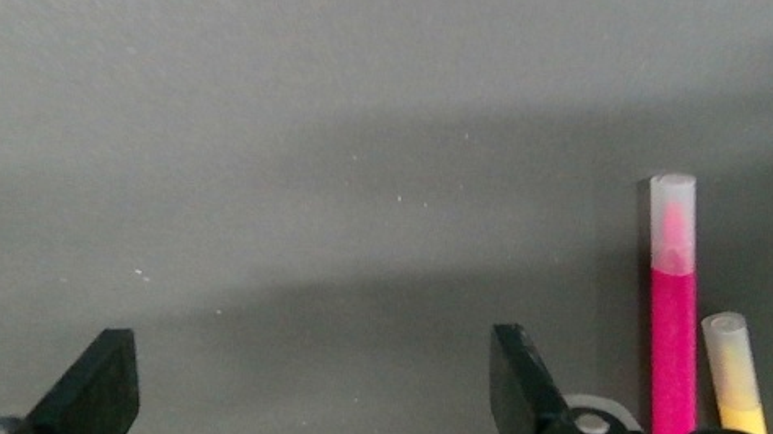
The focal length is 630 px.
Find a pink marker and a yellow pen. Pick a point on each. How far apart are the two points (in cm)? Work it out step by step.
Pink marker: pixel (672, 328), depth: about 23.9 cm
Yellow pen: pixel (731, 361), depth: about 24.3 cm
Difference in the image plane: about 2.8 cm
Depth difference = 24.3 - 23.9 = 0.4 cm
Distance = sqrt(difference in the image plane^2 + depth difference^2) = sqrt(2.8^2 + 0.4^2) = 2.8 cm
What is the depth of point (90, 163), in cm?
23.0
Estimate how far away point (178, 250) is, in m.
0.237
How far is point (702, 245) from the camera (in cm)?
24.5
